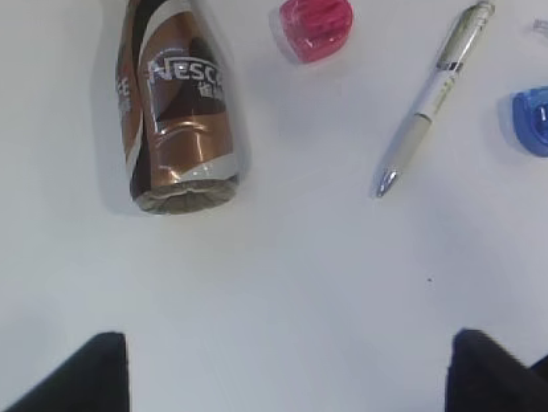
- What is the depth value of the point at (416, 139) in centimetres? Use a full sentence.
- The camera is separated from the point at (416, 139) by 38.0 cm.
- How far off is the point at (291, 81) from whoever took this picture in centimetres? Use a full sentence.
- The distance between the lens and the point at (291, 81) is 39.4 cm.
- Estimate depth: the point at (393, 244). Answer in centimetres. Use a full sentence.
- Along the camera's viewing axis, the point at (393, 244) is 37.7 cm out.
